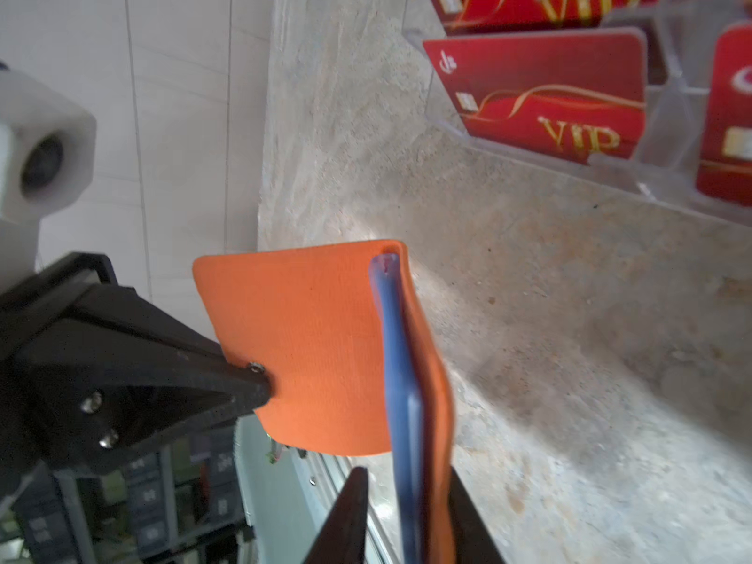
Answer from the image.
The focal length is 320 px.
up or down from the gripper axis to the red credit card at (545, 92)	up
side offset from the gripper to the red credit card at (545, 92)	right 51 millimeters
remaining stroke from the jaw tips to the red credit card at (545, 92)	60 millimeters
